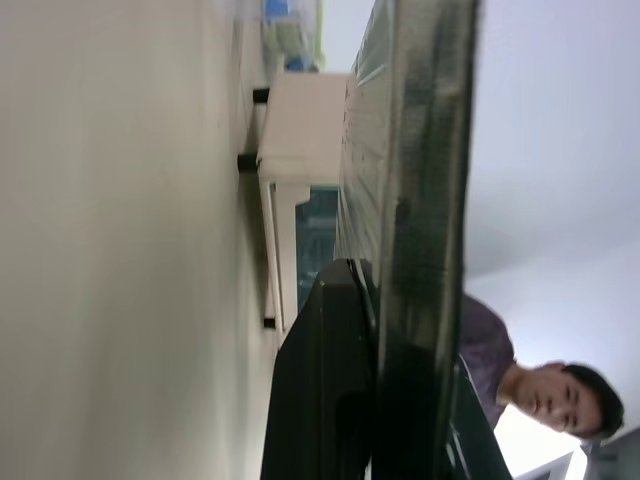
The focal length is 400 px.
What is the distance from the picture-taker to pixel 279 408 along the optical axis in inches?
2.29

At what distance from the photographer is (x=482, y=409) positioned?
6.4cm

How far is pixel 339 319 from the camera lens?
0.07m

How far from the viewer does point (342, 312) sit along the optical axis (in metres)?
0.07

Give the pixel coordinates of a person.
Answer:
[540, 384]
